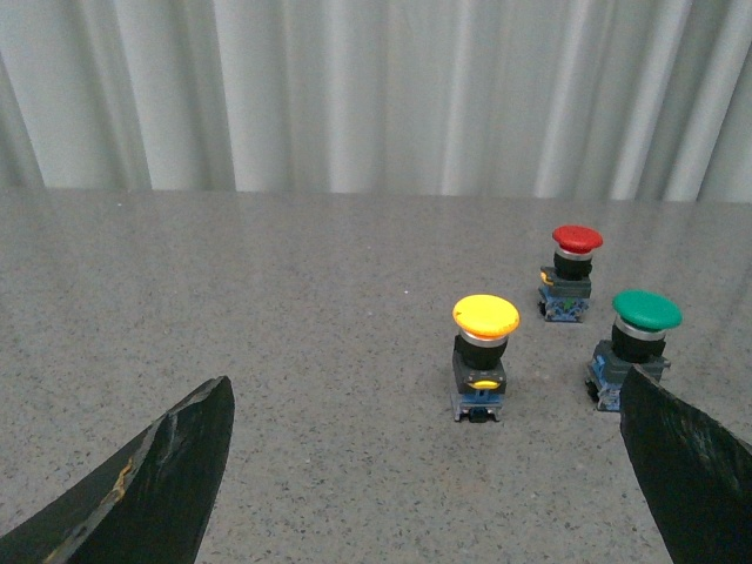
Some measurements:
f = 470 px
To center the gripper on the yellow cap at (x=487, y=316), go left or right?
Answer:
right
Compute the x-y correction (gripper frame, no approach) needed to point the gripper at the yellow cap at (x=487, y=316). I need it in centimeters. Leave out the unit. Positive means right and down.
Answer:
5.6, 8.2
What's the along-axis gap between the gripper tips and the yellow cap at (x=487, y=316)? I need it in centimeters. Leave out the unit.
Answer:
15.2
